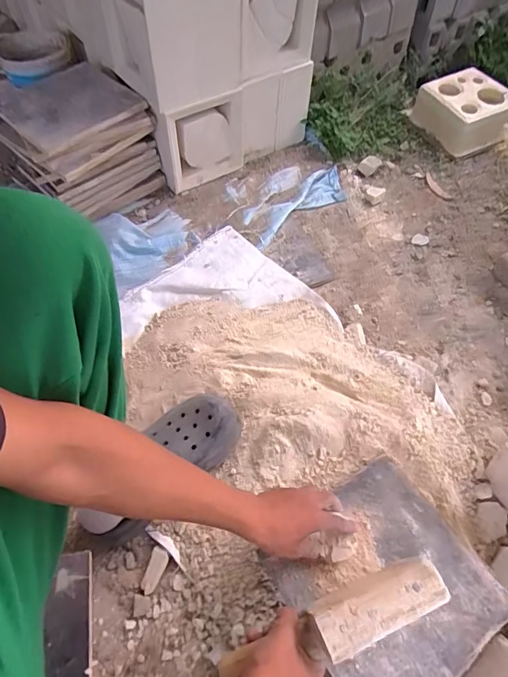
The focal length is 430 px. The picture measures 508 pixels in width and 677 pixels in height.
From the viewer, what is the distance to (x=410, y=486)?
62.8cm

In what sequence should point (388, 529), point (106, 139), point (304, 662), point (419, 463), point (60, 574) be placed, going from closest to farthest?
point (304, 662), point (60, 574), point (388, 529), point (419, 463), point (106, 139)

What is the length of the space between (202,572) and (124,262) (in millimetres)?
618

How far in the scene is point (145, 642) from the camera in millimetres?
576

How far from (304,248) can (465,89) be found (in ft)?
2.392

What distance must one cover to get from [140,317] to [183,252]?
0.185 meters

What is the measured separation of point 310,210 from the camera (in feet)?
3.504

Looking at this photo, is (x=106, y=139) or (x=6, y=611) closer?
(x=6, y=611)

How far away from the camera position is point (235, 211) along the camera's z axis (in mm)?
1015

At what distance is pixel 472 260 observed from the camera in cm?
97.9

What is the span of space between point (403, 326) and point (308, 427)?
1.130 feet

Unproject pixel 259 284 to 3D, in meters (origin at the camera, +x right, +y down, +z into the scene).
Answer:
(0.012, -0.114, 0.910)

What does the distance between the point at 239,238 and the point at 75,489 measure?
722 millimetres

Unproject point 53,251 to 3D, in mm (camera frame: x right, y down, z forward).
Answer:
(-144, -63, 312)

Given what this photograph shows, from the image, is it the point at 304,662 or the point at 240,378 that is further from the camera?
the point at 240,378

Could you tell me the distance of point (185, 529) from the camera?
0.631 meters

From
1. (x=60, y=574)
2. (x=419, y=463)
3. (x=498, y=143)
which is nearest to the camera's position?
(x=60, y=574)

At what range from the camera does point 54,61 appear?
1023 mm

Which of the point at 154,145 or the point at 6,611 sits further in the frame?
the point at 154,145

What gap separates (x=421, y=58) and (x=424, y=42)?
4.0cm

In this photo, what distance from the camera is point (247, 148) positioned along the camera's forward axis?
108.3 cm

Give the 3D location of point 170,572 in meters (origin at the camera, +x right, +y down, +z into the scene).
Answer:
(-0.120, 0.335, 0.613)

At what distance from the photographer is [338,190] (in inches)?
43.69
